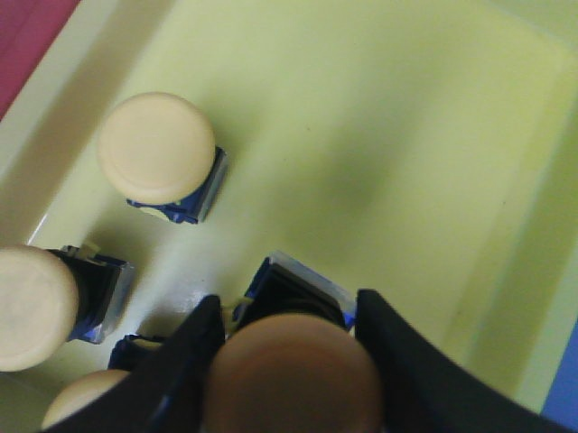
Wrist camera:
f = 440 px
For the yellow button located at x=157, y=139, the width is 4 cm.
